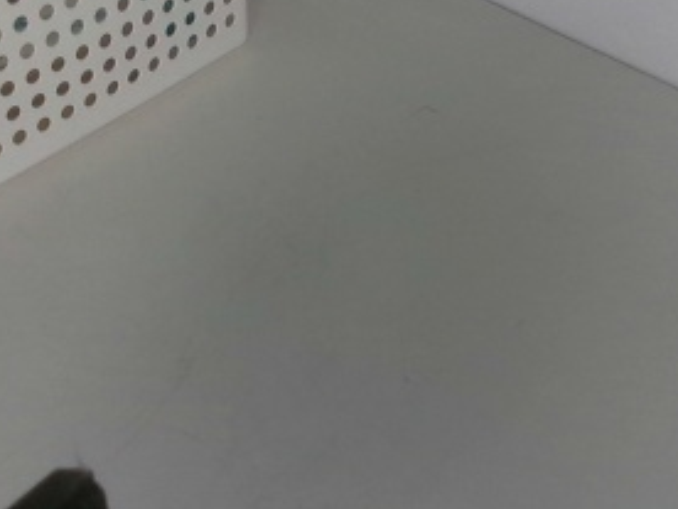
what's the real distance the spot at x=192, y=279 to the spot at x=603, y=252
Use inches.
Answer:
8.1
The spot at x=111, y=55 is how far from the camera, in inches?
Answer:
24.3
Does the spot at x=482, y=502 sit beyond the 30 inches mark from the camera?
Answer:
No
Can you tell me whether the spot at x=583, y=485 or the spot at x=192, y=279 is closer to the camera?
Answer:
spot at x=583, y=485
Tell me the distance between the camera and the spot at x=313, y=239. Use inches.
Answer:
22.6
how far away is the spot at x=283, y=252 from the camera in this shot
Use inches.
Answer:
22.4
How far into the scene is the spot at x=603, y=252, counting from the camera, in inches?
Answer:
21.9
